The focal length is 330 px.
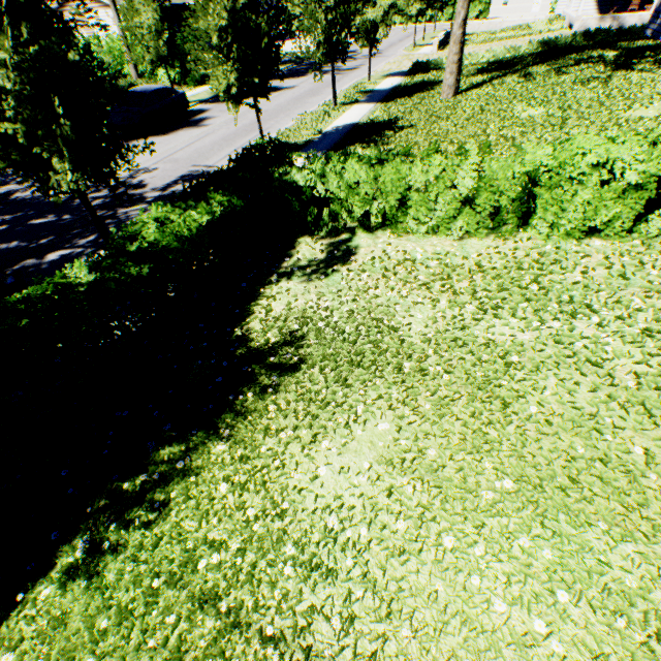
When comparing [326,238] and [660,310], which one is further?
[326,238]

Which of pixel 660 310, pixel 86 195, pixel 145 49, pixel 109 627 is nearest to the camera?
pixel 109 627

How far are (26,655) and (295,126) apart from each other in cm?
1817

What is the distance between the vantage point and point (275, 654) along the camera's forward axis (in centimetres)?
268

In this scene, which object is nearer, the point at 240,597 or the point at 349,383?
the point at 240,597

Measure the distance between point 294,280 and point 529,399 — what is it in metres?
4.64

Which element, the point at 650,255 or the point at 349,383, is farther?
the point at 650,255

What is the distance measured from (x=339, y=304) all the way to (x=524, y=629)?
15.1 feet

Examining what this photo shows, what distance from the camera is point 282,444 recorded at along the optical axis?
13.6 ft

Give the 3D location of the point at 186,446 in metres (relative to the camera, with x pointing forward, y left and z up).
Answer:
(4.36, 1.90, -1.53)

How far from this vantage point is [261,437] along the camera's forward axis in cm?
428

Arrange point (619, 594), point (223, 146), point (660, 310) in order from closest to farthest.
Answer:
point (619, 594), point (660, 310), point (223, 146)

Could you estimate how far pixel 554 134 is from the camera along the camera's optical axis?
10.2 metres

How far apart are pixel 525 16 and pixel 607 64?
56926 mm

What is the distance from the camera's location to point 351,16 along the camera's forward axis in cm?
1498

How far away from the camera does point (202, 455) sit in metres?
4.23

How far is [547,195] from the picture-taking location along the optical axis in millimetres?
5875

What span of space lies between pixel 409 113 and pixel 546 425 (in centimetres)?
1614

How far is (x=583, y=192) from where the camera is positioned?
5.65 metres

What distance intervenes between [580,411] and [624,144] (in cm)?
491

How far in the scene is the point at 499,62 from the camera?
19641 mm

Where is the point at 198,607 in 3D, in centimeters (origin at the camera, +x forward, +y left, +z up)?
(303, 121, -254)

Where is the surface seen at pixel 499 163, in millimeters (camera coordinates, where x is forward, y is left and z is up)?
(5922, -3026, 2989)
